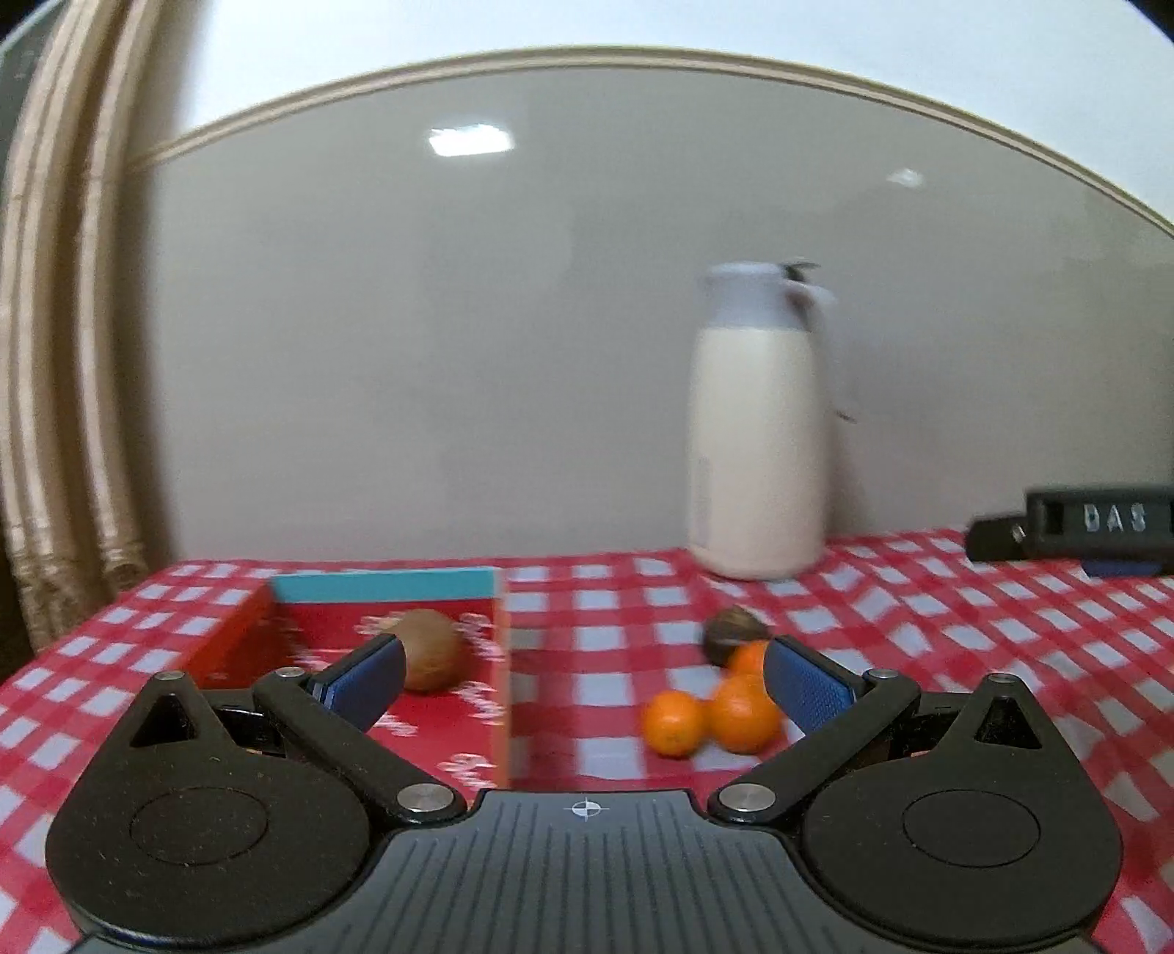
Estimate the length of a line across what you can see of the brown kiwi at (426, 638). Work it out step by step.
Physical size ≈ 4.9 cm
Edges: (415, 609), (445, 690)
Apparent size = √((445 - 415)² + (690 - 609)²) = 86 px
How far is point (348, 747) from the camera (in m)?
0.071
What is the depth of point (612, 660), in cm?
33.0
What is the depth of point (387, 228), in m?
0.477
